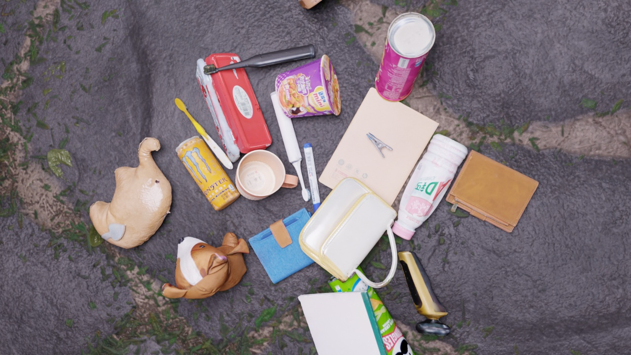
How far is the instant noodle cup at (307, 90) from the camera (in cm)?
83.6
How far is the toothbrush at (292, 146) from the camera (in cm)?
87.8
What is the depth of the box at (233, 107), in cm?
88.2
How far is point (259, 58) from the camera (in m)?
0.83
